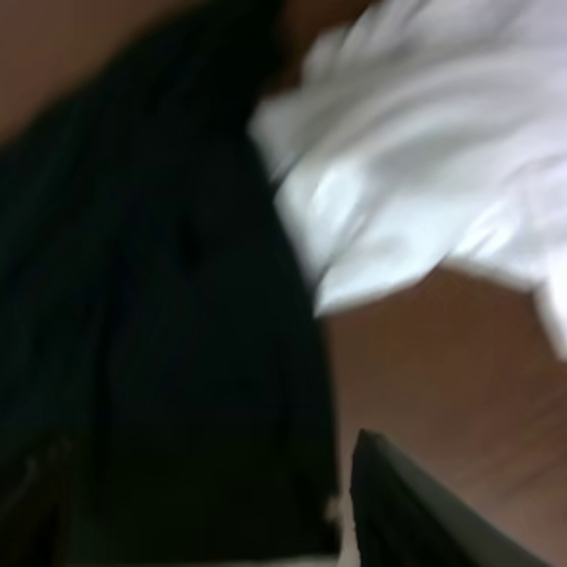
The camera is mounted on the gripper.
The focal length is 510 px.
In this wrist-cam shot, is the black garment at column 79, row 307 on the left or the right side of the fingers? Answer: I'd say left.
Before approaching the white garment at column 492, row 140, how far must I move horizontally and vertically to be lined up? [metres] Answer: Just 0.142 m right and 0.029 m up.
How far ahead of your fingertips is the white garment at column 492, row 140, counting only the way the gripper faces? [metres] Answer: I'd say 0.196 m.
How far in the gripper's pointing direction does the black garment at column 79, row 307 lie beyond the fingertips? [metres] Answer: That'd be 0.218 m.
